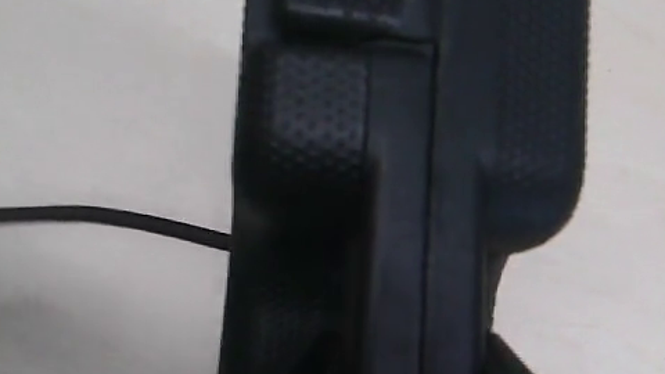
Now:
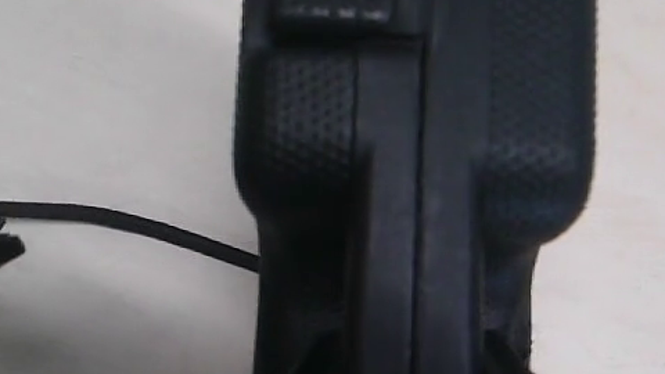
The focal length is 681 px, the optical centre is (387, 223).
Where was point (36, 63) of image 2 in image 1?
[92, 110]
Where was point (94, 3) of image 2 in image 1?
[140, 51]
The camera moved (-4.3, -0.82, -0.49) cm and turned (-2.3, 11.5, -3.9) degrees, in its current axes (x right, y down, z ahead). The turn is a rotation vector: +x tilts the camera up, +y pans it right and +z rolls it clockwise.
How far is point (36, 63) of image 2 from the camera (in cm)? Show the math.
Match in image 1: (92, 110)
Lens distortion: small
With the camera's turn undone = (92, 110) rotated by (2.3, -11.5, 3.9) degrees = (-81, 39)
Parallax in x = -81 - 36 = -117 px
Pixels from centre = -81 - 387 = -468 px
Depth = (focal length × move right - pixels from centre × move ahead) / parallax = (681 × (-4.3) - (-468) × (-0.49)) / (-117) = (-2928.3 - 229.32) / (-117) = -3157.62 / (-117) = 27.0 cm
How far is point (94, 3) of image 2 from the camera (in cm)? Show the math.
Match in image 1: (140, 51)
Lens distortion: small
With the camera's turn undone = (140, 51) rotated by (2.3, -11.5, 3.9) degrees = (-18, -21)
Parallax in x = -18 - 94 = -112 px
Pixels from centre = -18 - 387 = -405 px
Depth = (focal length × move right - pixels from centre × move ahead) / parallax = (681 × (-4.3) - (-405) × (-0.49)) / (-112) = (-2928.3 - 198.45) / (-112) = -3126.75 / (-112) = 27.9 cm
